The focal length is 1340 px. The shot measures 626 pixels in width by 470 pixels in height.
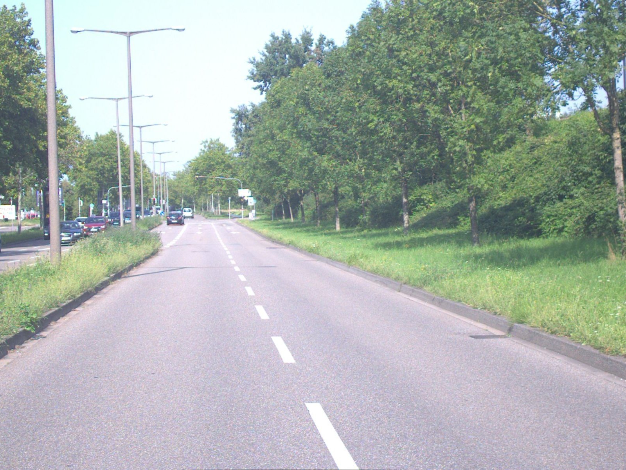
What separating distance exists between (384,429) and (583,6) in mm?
17144

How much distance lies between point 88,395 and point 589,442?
445cm

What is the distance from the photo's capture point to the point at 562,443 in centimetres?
929

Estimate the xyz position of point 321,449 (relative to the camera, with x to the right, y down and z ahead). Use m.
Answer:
(0.05, 1.43, 8.99)

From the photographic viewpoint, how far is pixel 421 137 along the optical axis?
43.8m

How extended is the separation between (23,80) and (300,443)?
69.6 m

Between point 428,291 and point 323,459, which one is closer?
point 323,459

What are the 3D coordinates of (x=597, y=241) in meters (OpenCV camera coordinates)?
(7.70, 0.16, 36.42)

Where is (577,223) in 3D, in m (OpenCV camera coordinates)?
(7.80, -0.34, 39.69)

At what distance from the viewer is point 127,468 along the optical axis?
835 centimetres

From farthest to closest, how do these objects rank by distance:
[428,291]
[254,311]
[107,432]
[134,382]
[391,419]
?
[428,291], [254,311], [134,382], [391,419], [107,432]

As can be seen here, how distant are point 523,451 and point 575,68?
17.3m

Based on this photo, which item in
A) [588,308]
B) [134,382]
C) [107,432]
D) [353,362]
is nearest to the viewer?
[107,432]

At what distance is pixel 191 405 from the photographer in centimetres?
1103

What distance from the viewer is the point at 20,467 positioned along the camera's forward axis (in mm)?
8407

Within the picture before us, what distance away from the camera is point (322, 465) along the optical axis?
8.42 m

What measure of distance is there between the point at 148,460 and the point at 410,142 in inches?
1407

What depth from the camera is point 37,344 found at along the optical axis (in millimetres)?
15860

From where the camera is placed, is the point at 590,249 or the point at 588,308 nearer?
the point at 588,308

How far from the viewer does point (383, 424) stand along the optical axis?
9.96 metres

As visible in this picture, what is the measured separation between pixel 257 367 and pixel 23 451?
4983 millimetres

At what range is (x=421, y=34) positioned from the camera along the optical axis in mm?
39292

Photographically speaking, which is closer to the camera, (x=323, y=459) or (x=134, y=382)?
(x=323, y=459)
